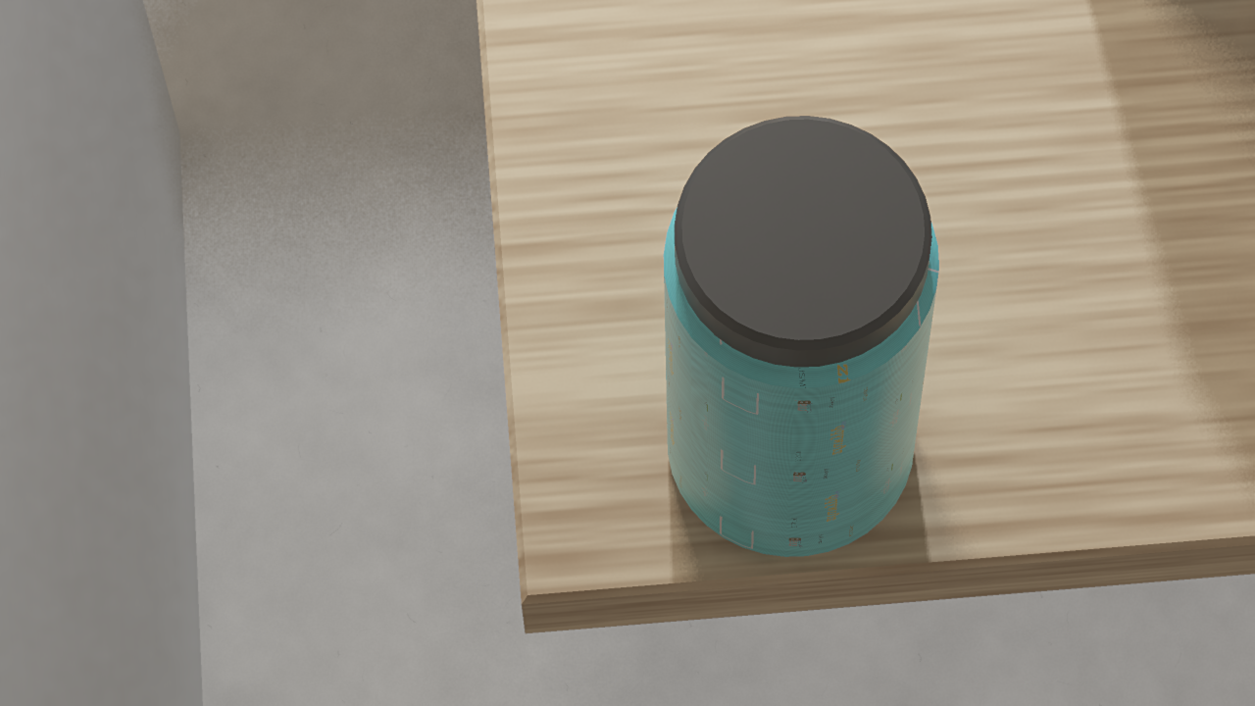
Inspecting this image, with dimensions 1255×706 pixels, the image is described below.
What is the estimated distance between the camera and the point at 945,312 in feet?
3.75

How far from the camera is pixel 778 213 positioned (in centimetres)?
98.9

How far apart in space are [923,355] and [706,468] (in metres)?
0.08

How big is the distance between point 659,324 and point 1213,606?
83.7 cm

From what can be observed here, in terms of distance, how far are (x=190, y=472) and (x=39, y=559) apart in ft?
1.86

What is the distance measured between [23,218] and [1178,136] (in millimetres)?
452

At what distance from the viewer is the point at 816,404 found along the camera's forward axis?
1003 millimetres

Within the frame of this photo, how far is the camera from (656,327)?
3.753 feet

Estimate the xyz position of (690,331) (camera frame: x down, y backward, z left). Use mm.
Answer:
(-5, -998, -16)

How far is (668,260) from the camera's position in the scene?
3.299 ft

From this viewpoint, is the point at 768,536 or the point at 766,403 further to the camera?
the point at 768,536

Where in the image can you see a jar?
(797, 333)

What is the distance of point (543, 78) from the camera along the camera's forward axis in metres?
1.18

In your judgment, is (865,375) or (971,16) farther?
(971,16)

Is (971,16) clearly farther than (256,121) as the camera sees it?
No

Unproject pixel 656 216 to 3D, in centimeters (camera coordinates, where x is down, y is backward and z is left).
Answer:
(-4.1, -115.8, -0.9)

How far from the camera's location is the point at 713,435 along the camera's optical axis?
1.04 meters

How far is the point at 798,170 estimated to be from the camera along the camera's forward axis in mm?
994
